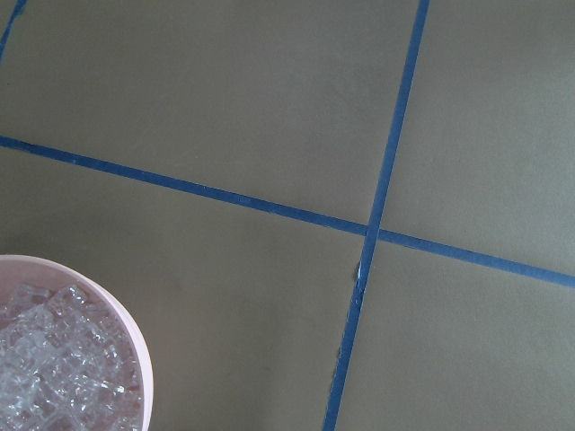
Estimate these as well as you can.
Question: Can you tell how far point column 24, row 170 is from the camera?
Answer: approx. 15.6 inches

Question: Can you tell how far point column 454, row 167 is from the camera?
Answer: approx. 15.4 inches

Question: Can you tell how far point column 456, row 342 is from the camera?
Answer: approx. 14.4 inches

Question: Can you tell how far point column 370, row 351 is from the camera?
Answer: approx. 14.3 inches

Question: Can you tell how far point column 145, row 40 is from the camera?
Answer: approx. 16.5 inches

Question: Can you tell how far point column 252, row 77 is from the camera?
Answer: approx. 16.1 inches

